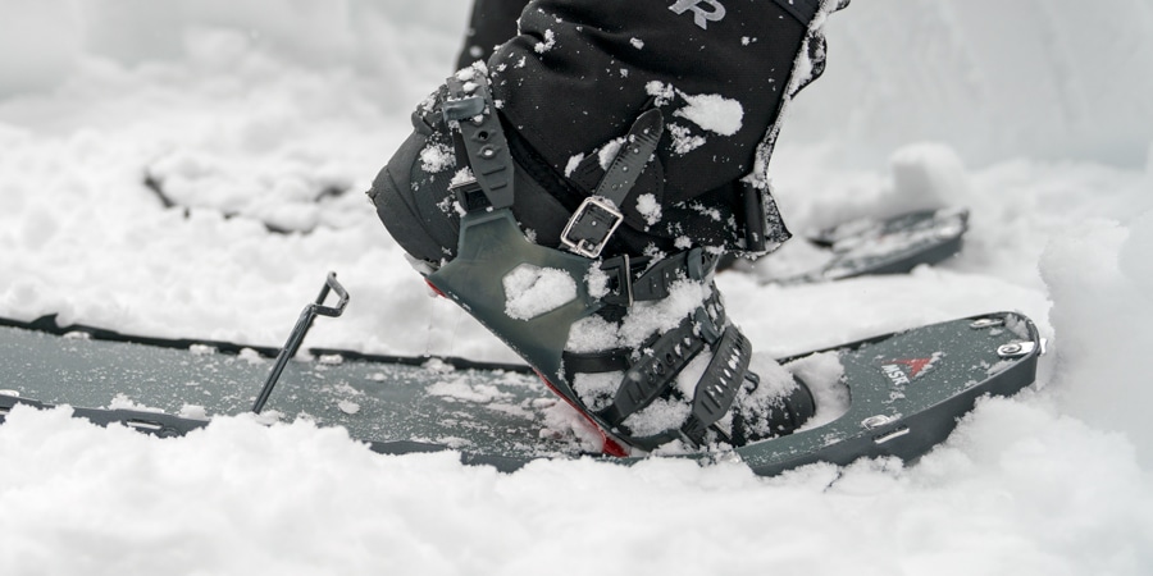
Seen from the camera, the binding strap at x=614, y=188 lies at a depth of 34.8 inches.
The distance between the lens and the ski boot at x=578, y=291 is 35.5 inches.
A string stretched from the binding strap at x=614, y=188 to the ski boot at x=578, y=291 would measure 2.7 inches.
